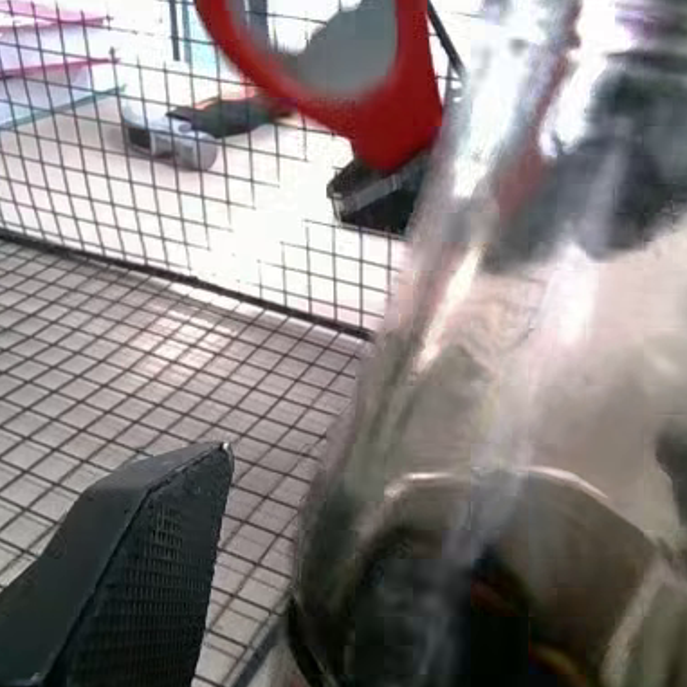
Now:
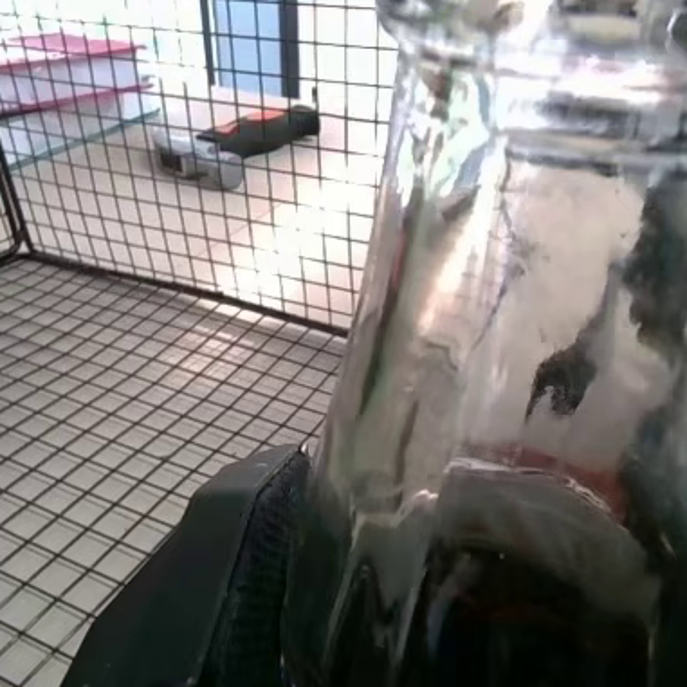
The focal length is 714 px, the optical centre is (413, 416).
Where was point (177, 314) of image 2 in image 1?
[149, 298]
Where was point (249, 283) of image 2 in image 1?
[226, 268]
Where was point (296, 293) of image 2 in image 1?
[275, 279]
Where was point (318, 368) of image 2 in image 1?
[299, 358]
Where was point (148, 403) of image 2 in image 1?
[120, 390]
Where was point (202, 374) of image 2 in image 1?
[177, 361]
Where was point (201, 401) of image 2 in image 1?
[176, 389]
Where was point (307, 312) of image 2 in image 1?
[286, 300]
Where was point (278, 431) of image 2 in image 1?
[258, 423]
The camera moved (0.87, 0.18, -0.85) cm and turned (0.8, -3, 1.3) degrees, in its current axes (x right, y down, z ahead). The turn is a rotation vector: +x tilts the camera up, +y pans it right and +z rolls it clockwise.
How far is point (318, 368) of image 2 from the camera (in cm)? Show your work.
In image 1: (299, 358)
Lens distortion: small
With the camera's turn undone = (299, 358) rotated by (-0.8, 3, -1.3) degrees = (336, 371)
Disparity in x = 336 - 318 = 18 px
Pixels from centre = 336 - 413 = -77 px
Depth = (focal length · move right - pixels from centre · move ahead) / disparity = (714 · 0.87 - (-77) · (-0.85)) / 18 = (621.18 - 65.45) / 18 = 555.73 / 18 = 30.9 cm
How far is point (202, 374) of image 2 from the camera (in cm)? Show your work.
In image 1: (177, 361)
Lens distortion: small
With the camera's turn undone = (177, 361) rotated by (-0.8, 3, -1.3) degrees = (217, 377)
Disparity in x = 217 - 202 = 15 px
Pixels from centre = 217 - 413 = -196 px
Depth = (focal length · move right - pixels from centre · move ahead) / disparity = (714 · 0.87 - (-196) · (-0.85)) / 15 = (621.18 - 166.6) / 15 = 454.58 / 15 = 30.3 cm
